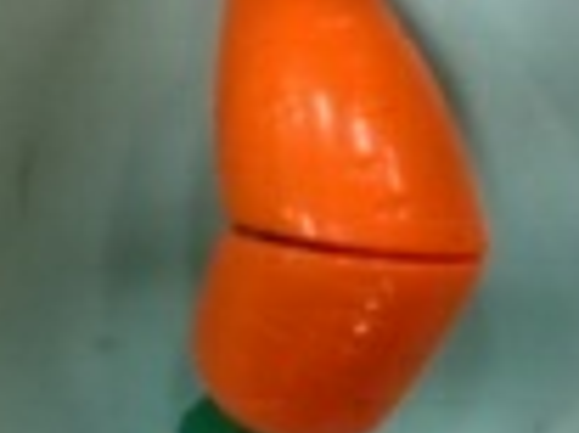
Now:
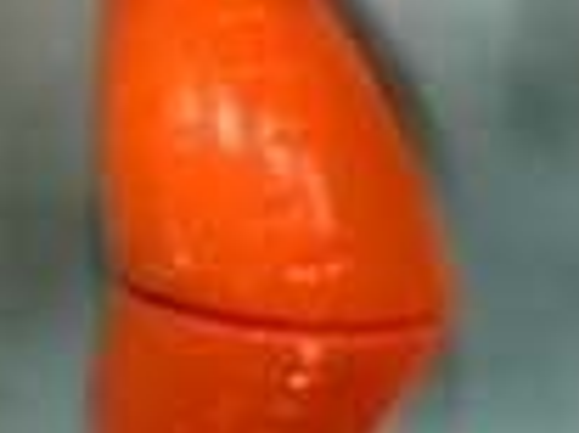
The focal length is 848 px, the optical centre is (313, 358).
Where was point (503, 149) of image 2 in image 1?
[529, 144]
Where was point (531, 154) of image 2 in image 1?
[551, 149]
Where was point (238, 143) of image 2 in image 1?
[334, 115]
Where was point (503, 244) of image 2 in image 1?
[528, 224]
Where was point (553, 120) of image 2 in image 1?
[570, 121]
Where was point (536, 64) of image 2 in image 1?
[556, 76]
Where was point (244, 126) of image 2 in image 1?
[338, 103]
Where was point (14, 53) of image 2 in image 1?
[145, 61]
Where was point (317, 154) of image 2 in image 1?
[393, 125]
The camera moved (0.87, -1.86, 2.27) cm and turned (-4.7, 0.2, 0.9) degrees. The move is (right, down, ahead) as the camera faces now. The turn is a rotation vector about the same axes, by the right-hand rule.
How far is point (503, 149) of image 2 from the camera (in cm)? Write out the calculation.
Match in image 1: (529, 144)
Lens distortion: small
Without the rotation = (529, 144) rotated by (4.7, -0.2, -0.9) degrees = (527, 65)
Shift in y = 65 - 149 = -84 px
Pixels from centre = 65 - 358 = -293 px
Depth = (focal length * move down - pixels from centre * move ahead) / shift = (848 * (-1.86) - (-293) * 2.27) / (-84) = (-1577.28 - (-665.11)) / (-84) = -912.17 / (-84) = 10.9 cm
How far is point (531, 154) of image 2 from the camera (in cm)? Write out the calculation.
Match in image 1: (551, 149)
Lens distortion: small
Without the rotation = (551, 149) rotated by (4.7, -0.2, -0.9) degrees = (550, 70)
Shift in y = 70 - 154 = -84 px
Pixels from centre = 70 - 358 = -288 px
Depth = (focal length * move down - pixels from centre * move ahead) / shift = (848 * (-1.86) - (-288) * 2.27) / (-84) = (-1577.28 - (-653.76)) / (-84) = -923.52 / (-84) = 11.0 cm
